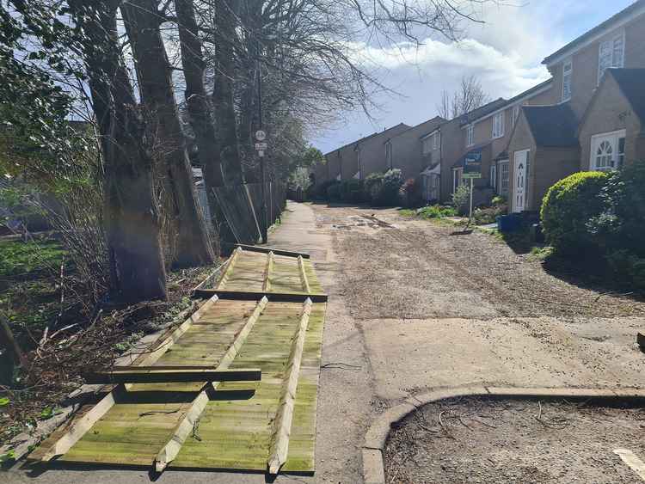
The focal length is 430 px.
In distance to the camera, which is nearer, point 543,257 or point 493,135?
point 543,257

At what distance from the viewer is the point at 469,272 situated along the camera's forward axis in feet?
33.3

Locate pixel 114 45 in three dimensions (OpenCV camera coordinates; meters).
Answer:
(-2.59, -2.45, 5.39)

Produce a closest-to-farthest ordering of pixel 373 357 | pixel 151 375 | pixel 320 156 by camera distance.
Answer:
pixel 151 375 → pixel 373 357 → pixel 320 156

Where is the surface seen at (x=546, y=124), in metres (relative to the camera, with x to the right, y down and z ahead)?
(8.91, -4.69, 17.19)

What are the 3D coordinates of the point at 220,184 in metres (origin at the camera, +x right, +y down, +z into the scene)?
(-2.95, -1.67, 12.52)

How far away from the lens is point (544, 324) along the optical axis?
20.6 ft

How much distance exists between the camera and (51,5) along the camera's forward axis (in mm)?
4539

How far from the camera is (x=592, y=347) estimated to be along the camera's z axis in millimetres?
5336

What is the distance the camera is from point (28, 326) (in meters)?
5.70

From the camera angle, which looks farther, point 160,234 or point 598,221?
point 598,221

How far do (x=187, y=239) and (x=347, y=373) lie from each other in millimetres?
6072

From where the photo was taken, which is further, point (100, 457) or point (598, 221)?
point (598, 221)

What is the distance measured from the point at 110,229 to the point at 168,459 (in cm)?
409

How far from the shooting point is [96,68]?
525 centimetres

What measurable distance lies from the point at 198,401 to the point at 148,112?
4.66m

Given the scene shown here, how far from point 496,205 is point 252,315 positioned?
63.4 ft

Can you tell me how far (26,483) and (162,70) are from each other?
770 centimetres

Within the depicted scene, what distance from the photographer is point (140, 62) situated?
26.9ft

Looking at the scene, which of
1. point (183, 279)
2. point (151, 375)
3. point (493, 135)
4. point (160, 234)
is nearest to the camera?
point (151, 375)

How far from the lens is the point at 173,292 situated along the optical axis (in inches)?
282

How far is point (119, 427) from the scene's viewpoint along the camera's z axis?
3.36m

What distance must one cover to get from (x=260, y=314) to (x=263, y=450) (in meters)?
3.41
